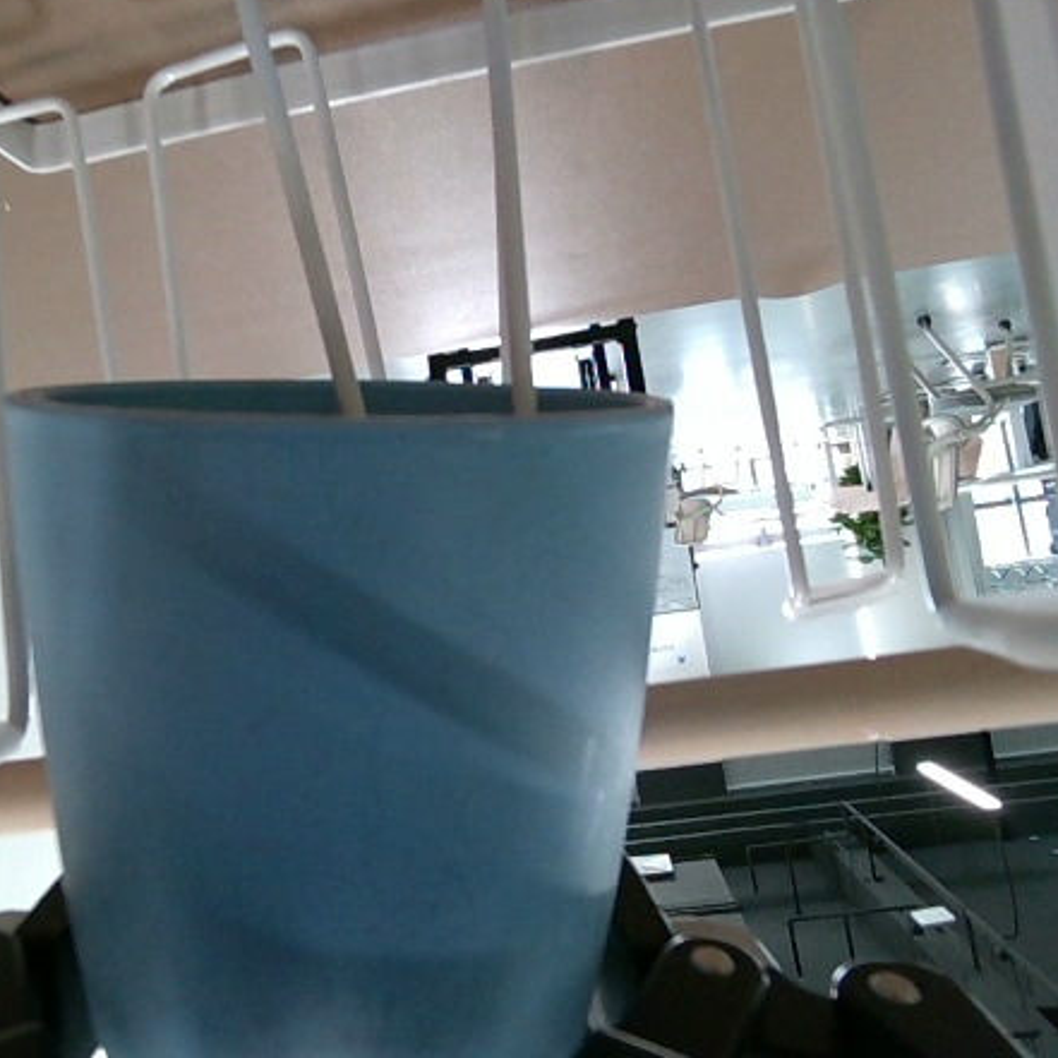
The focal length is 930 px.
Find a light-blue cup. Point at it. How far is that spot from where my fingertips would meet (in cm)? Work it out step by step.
Where the fingertips would meet: at (364, 844), depth ~ 16.4 cm
Light-blue cup: at (344, 648), depth ~ 7.8 cm
Forward = object depth - fingertip depth = 7.8 - 16.4 = -8.6 cm
Right of the fingertips ~ 0.4 cm
Down from the fingertips ~ -4.9 cm
Total distance = sqrt(forward**2 + right**2 + down**2) = sqrt((-8.6)**2 + 0.4**2 + (-4.9)**2) = 9.9 cm
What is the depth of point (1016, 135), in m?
0.128
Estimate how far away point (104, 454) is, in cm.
7.7
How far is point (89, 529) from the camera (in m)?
0.080
